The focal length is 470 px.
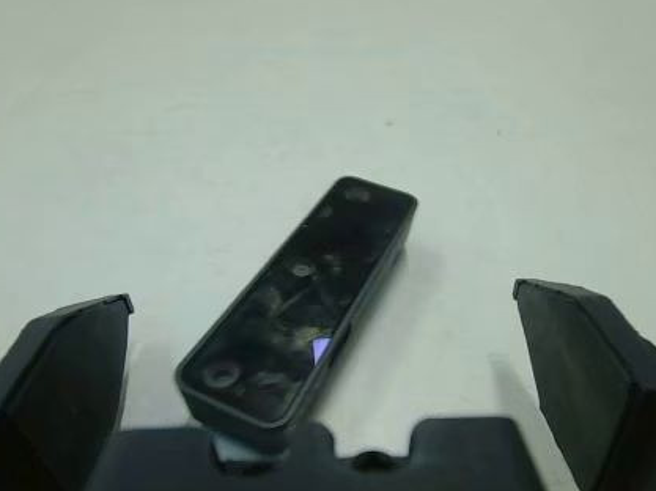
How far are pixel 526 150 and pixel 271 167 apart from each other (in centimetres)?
10.5

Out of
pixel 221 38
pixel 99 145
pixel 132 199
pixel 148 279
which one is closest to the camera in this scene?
pixel 148 279

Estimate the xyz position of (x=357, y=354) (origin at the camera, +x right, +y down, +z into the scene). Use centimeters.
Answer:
(0.8, 2.8, 11.9)

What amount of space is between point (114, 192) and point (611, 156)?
0.195m

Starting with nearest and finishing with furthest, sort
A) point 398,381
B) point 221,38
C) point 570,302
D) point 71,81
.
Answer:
point 570,302 → point 398,381 → point 71,81 → point 221,38

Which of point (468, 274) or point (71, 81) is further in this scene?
point (71, 81)

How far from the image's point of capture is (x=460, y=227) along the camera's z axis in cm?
16.1

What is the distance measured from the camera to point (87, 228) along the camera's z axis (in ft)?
0.497

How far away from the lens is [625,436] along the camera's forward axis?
0.072 m

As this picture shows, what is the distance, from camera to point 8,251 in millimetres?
142

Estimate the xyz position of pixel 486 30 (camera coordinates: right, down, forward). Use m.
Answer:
(0.098, -0.130, 0.311)

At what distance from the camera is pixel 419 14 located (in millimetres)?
329

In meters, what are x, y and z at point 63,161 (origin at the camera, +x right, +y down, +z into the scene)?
(-0.099, -0.031, 0.181)

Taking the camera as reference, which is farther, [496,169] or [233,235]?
[496,169]

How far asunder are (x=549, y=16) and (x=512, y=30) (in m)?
0.048

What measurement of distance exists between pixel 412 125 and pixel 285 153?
0.060 m

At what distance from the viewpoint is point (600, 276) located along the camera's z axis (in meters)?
0.146

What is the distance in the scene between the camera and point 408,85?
24.5 cm

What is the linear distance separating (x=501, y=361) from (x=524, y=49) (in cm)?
23.1

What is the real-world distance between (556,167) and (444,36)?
5.56 inches

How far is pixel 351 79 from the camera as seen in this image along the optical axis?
9.72 inches

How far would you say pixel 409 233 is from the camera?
0.516ft

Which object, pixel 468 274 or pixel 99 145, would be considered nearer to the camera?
pixel 468 274
